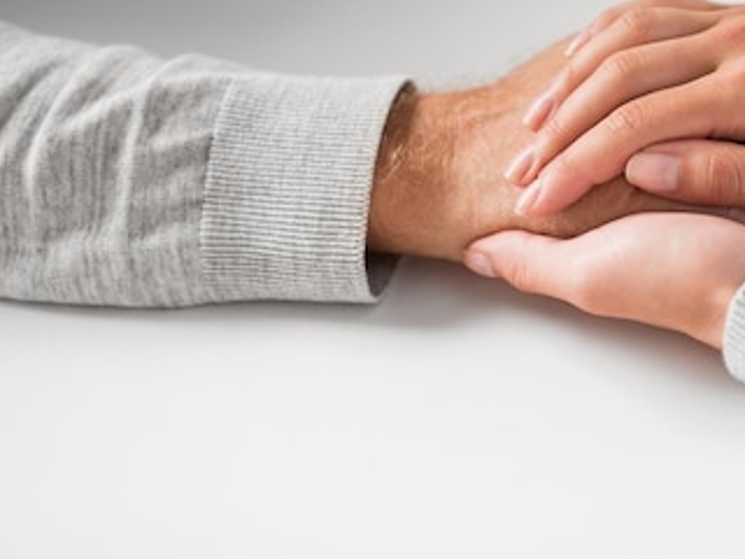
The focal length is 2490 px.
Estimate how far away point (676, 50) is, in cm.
105.1
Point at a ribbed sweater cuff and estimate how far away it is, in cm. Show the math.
Position in the image: (294, 189)
Opposite edges: (275, 299), (313, 78)
Apparent span = √((313 − 275)² + (299 − 78)²) = 224 px
Actual span ≈ 9.2 cm
Distance = focal length × actual span / apparent span = 2490 × 9.2 / 224 = 102.3 cm
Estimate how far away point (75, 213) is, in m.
1.023
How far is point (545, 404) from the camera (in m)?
0.966
